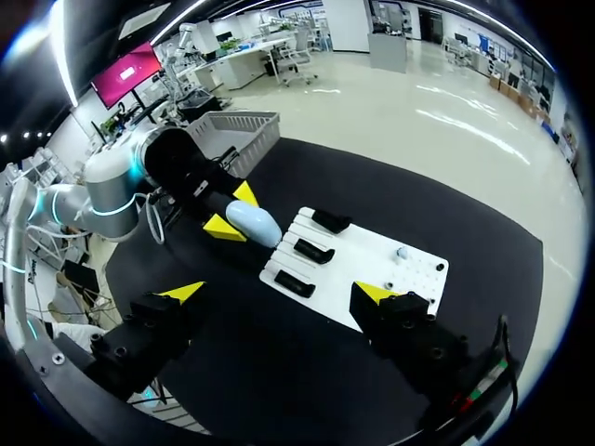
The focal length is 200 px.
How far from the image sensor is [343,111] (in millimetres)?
1904

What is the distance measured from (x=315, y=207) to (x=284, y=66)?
9.970 feet

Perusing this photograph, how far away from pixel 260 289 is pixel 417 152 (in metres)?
1.74

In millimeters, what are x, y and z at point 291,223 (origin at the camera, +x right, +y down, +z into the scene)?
(9, 12, 369)

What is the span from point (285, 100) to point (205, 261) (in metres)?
2.59

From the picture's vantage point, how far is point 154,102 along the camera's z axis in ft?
3.81

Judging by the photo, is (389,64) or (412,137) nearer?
(412,137)

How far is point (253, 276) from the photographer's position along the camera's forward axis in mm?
329

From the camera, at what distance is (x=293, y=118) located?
2.02 m

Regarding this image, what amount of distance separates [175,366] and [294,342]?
0.25 m

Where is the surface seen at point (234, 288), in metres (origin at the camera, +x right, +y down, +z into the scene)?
(-0.091, 0.126, 0.323)

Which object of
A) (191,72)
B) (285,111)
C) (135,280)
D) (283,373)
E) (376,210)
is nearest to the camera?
(283,373)

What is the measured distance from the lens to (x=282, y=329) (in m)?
0.27

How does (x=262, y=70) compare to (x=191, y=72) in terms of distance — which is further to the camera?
(x=262, y=70)

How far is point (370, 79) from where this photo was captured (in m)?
2.34

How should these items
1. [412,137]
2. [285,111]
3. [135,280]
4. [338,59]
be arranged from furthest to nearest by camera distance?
[338,59] > [285,111] > [412,137] > [135,280]

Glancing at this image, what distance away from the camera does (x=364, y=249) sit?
0.993ft

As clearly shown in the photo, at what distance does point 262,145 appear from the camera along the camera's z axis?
1.552ft

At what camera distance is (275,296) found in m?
0.30

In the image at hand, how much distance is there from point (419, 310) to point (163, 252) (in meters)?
0.49

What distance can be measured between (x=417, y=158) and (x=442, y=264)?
1.52m

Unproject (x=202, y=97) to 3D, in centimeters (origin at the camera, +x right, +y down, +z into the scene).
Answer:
(-101.1, -144.1, 187.9)

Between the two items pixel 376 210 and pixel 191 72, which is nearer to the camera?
pixel 376 210
